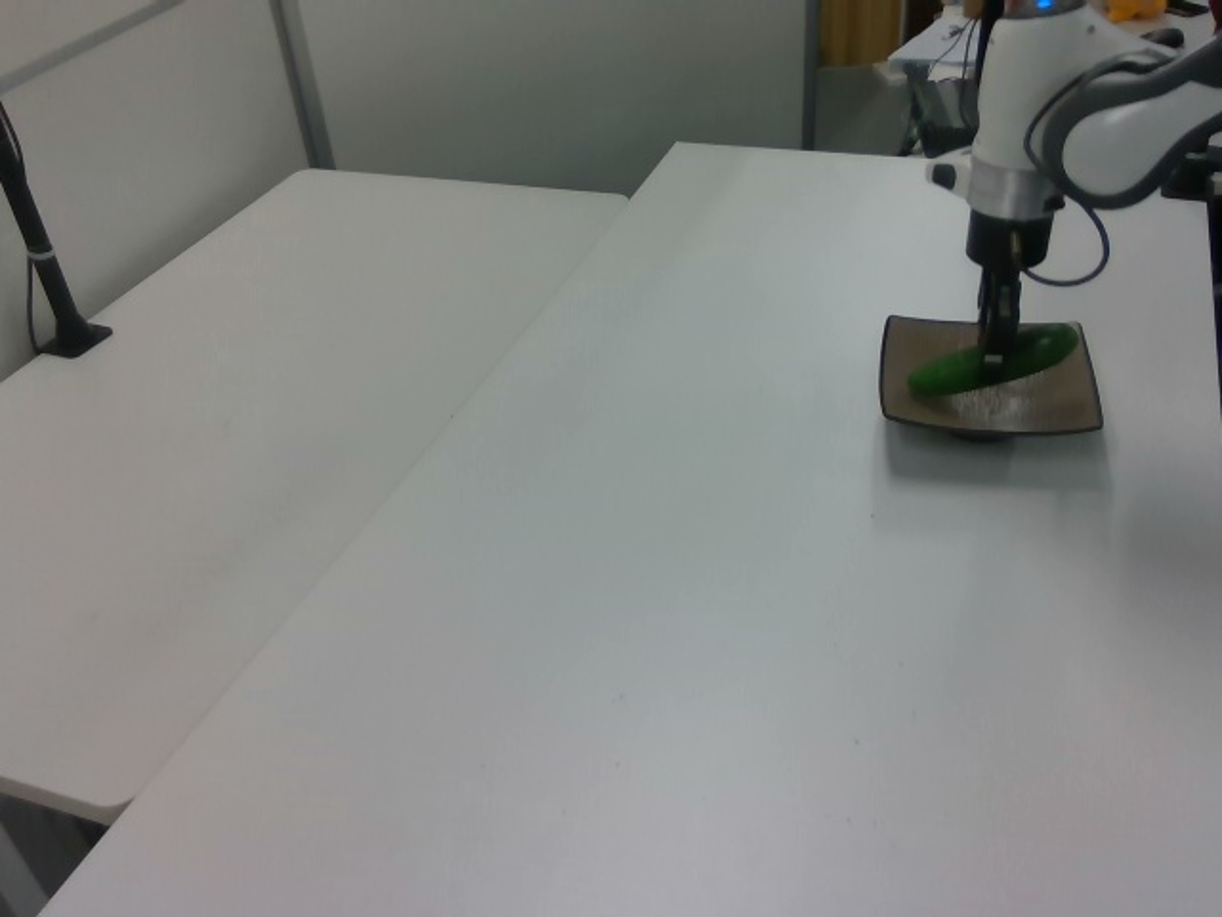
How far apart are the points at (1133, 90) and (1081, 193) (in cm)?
8.6
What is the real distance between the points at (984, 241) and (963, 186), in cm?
5.5
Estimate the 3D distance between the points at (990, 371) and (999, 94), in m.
0.283
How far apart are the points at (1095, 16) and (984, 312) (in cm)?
28.4
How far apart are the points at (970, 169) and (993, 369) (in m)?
0.208
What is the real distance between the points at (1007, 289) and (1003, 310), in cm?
2.7
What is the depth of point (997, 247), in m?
1.090
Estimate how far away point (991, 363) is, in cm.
116.4
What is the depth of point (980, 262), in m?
1.110
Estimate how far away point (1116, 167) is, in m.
0.908
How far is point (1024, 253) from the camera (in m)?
1.087
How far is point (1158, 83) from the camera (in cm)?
88.3
